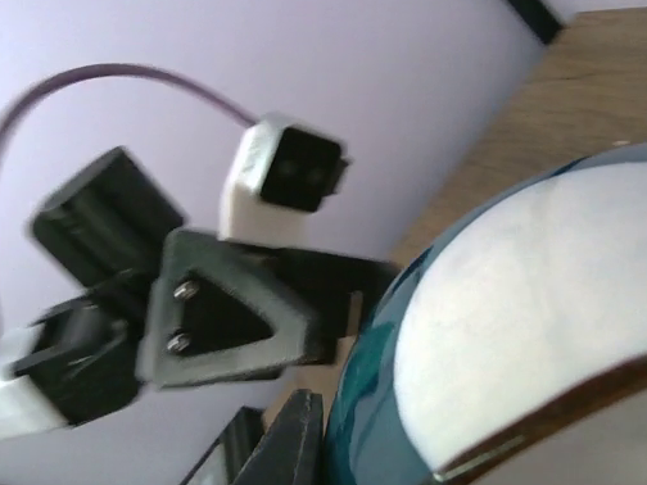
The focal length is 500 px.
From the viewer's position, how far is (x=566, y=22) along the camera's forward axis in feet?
2.214

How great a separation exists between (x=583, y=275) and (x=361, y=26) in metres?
0.641

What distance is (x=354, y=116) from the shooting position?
684 mm

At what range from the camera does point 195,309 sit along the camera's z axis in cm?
20.8

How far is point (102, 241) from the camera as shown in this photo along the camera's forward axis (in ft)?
0.908

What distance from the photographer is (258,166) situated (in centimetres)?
25.0

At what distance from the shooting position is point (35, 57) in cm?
57.2

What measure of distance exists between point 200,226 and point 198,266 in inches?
19.71

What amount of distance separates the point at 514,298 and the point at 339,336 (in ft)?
0.702

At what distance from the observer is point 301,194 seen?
26.1cm

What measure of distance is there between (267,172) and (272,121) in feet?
0.090

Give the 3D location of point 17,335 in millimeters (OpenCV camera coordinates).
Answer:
(-206, 63, 340)

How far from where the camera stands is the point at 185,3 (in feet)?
1.922

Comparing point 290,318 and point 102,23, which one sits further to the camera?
point 102,23

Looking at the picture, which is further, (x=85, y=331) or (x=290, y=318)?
(x=85, y=331)

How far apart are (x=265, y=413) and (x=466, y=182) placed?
1.487ft

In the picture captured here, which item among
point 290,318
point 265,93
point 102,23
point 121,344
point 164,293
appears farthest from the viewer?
point 265,93

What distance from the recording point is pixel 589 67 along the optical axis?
579mm

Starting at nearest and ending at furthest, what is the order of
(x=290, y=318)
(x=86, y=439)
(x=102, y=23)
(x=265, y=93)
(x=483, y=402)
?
1. (x=483, y=402)
2. (x=290, y=318)
3. (x=102, y=23)
4. (x=265, y=93)
5. (x=86, y=439)

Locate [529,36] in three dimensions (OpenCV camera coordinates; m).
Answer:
(0.295, -0.295, 0.703)

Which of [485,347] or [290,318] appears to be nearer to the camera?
[485,347]

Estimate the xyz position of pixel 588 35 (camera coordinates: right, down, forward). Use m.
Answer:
(0.333, -0.260, 0.613)

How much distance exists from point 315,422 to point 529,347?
0.111ft
